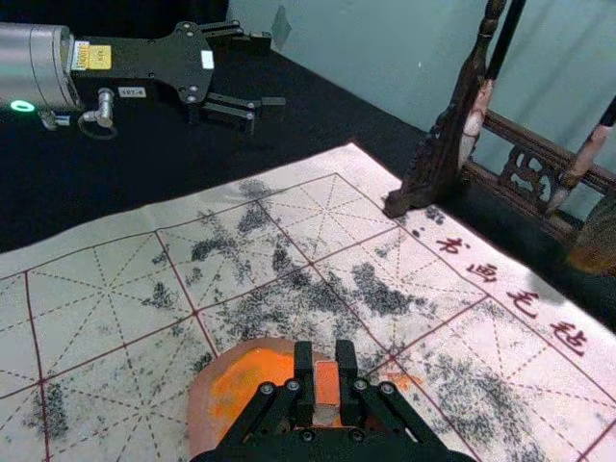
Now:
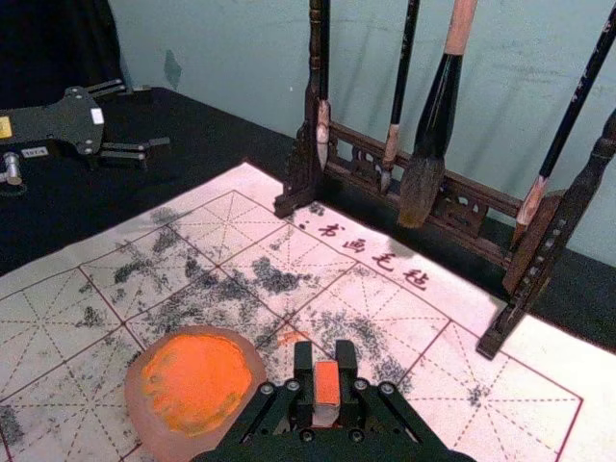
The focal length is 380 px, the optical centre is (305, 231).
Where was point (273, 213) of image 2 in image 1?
[382, 210]
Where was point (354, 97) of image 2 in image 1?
[505, 85]
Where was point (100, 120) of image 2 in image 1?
[210, 65]
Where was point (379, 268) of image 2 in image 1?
[517, 309]
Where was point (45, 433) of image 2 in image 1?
[91, 435]
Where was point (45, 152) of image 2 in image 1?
[143, 94]
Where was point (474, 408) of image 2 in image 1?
out of view
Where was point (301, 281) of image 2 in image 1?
[413, 305]
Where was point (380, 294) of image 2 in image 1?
[519, 347]
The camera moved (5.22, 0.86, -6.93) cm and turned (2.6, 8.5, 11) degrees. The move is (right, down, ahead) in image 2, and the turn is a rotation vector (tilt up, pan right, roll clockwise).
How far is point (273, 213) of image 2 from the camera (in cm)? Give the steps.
In image 1: (382, 210)
Lens distortion: small
With the camera's turn undone = (382, 210) rotated by (-2.6, -8.5, -11) degrees = (321, 219)
Parallax in x = 321 − 273 = 48 px
Pixels from centre = 321 − 305 = 16 px
Depth = (focal length × move right − pixels from centre × move ahead) ÷ parallax = (380 × 5.22 − 16 × (-6.93)) ÷ 48 = (1983.6 − (-110.88)) ÷ 48 = 2094.48 ÷ 48 = 43.6 cm
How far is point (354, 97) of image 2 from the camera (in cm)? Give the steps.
In image 1: (505, 85)
Lens distortion: small
With the camera's turn undone = (505, 85) rotated by (-2.6, -8.5, -11) degrees = (409, 85)
Parallax in x = 409 − 354 = 55 px
Pixels from centre = 409 − 305 = 104 px
Depth = (focal length × move right − pixels from centre × move ahead) ÷ parallax = (380 × 5.22 − 104 × (-6.93)) ÷ 55 = (1983.6 − (-720.72)) ÷ 55 = 2704.32 ÷ 55 = 49.2 cm
